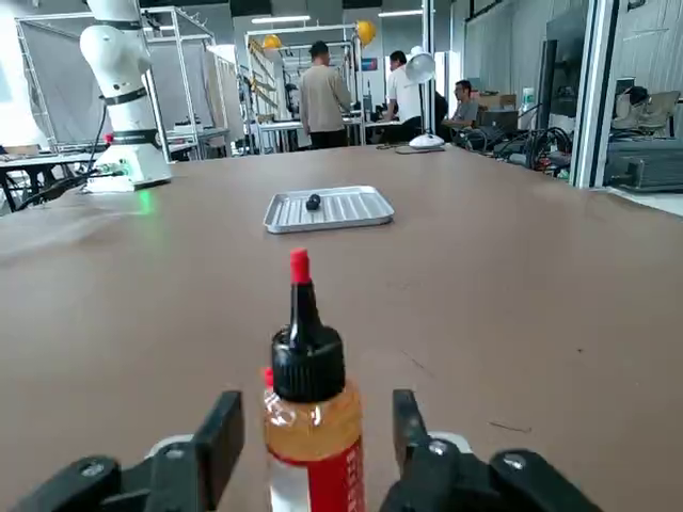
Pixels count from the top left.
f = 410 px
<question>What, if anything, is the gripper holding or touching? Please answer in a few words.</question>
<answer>Nothing; its jaws are open</answer>
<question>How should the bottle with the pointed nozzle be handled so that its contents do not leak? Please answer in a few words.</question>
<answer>Keep it upright and grip gently</answer>
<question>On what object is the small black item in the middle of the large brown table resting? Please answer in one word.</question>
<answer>Tray</answer>
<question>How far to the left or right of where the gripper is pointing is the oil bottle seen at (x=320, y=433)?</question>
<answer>About 0.002 m right, I think.</answer>
